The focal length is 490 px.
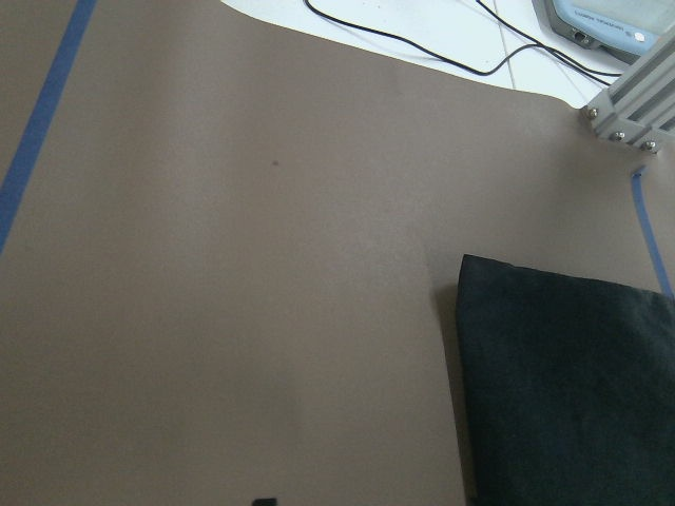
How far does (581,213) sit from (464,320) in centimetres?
14.5

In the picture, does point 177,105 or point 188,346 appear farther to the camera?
point 177,105

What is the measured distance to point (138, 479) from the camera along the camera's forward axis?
192 mm

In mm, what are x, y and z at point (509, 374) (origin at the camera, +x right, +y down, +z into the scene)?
(92, 64, 263)

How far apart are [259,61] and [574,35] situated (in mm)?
521

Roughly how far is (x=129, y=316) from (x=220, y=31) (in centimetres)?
19.8

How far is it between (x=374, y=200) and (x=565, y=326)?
0.134 m

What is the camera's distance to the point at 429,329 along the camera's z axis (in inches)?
10.39

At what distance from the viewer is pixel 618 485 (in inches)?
10.01

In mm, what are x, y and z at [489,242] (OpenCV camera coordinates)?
(95, -8, 306)

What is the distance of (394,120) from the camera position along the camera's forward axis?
0.329 m

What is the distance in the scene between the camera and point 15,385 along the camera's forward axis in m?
0.193

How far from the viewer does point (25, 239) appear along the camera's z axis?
219 mm

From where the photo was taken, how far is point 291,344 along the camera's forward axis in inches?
9.29

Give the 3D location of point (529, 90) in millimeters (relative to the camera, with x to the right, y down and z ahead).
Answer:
(228, -197, 583)

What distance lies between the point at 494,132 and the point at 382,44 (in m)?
0.234

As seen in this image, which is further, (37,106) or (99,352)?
(37,106)

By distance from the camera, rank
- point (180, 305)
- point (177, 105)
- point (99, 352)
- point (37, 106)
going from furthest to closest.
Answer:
point (177, 105) > point (37, 106) > point (180, 305) > point (99, 352)

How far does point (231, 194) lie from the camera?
0.263 m

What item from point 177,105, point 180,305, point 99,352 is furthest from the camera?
point 177,105

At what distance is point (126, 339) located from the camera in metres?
0.214

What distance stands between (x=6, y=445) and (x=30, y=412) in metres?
0.013

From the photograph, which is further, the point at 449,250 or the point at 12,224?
the point at 449,250
